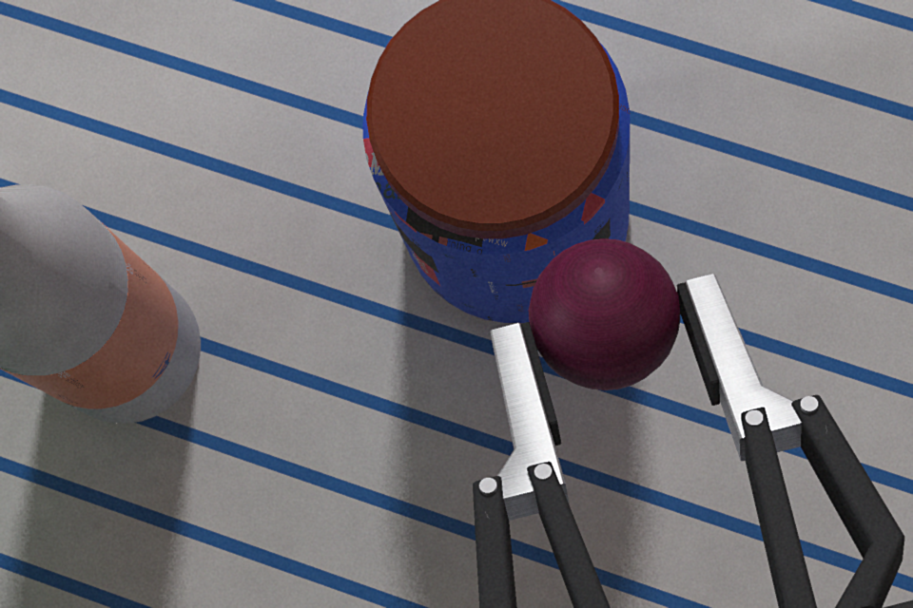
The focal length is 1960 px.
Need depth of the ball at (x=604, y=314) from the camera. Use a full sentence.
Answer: Measured from the camera, the ball at (x=604, y=314) is 21.0 inches away.
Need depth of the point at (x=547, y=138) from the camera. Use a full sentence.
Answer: The distance from the camera to the point at (x=547, y=138) is 24.5 inches.
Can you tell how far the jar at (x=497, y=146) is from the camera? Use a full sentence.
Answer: The depth at the jar at (x=497, y=146) is 24.5 inches.
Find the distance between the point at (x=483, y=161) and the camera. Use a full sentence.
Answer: The point at (x=483, y=161) is at a depth of 24.5 inches.
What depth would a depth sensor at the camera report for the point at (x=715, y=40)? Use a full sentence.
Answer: The camera is separated from the point at (x=715, y=40) by 30.5 inches.
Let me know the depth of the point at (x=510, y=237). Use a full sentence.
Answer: The depth at the point at (x=510, y=237) is 24.8 inches.
